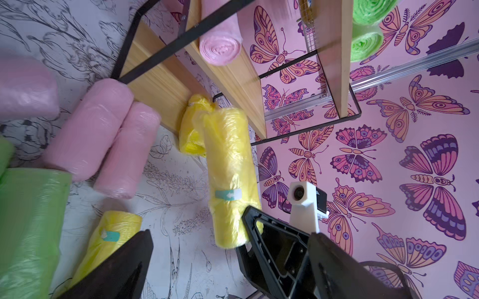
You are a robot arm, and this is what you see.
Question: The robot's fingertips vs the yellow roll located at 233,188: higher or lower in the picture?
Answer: lower

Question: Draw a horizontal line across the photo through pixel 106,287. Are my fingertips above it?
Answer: yes

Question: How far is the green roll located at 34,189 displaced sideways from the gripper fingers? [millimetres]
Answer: 181 millimetres left

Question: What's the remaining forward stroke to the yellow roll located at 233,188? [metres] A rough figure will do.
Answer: approx. 0.07 metres

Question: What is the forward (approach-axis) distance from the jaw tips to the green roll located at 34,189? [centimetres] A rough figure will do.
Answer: approx. 6 centimetres

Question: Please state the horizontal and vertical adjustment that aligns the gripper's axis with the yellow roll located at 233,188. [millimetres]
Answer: 2 millimetres right and 22 millimetres down

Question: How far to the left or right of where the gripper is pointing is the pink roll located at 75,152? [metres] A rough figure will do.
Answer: 0.18 metres left

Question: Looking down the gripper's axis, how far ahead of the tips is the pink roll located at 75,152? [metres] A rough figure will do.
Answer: approx. 0.11 metres

